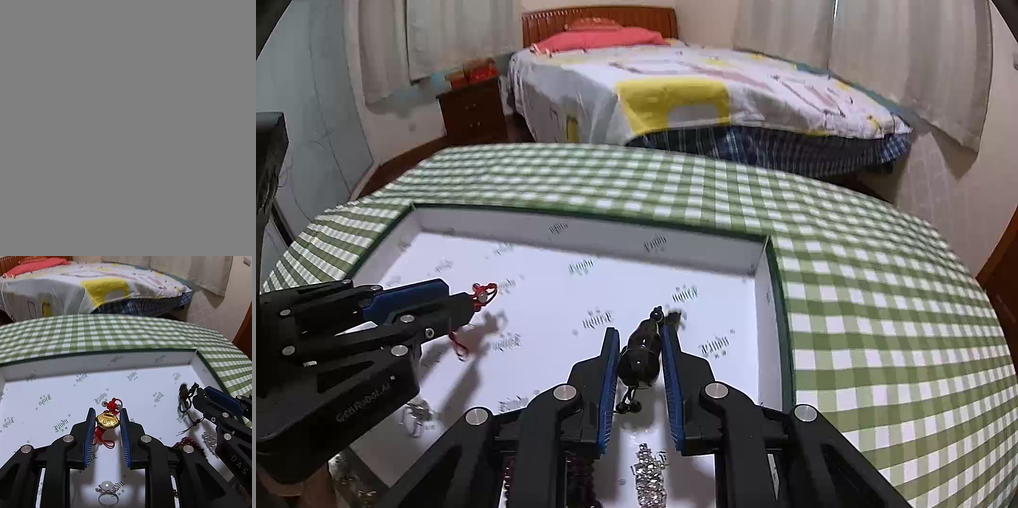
Question: The bed at 85,284 is how far from the camera in centimetres?
Answer: Looks like 32.6 centimetres.

Question: Which sits in front relative to the camera, the gold lock charm at 108,421 or the point at 136,467?
Answer: The closer one is the point at 136,467.

Question: Check: the point at 64,453 nearer than 8.3 centimetres to camera? Return a boolean.
Answer: True

Question: In three-dimensional space, how far apart are the gold lock charm at 108,421 and the bed at 85,284 in centimetres?
Answer: It comes to 39.5 centimetres.

Question: Of the point at 140,380 and the point at 83,483, which lies nearer to the camera?
Answer: the point at 83,483

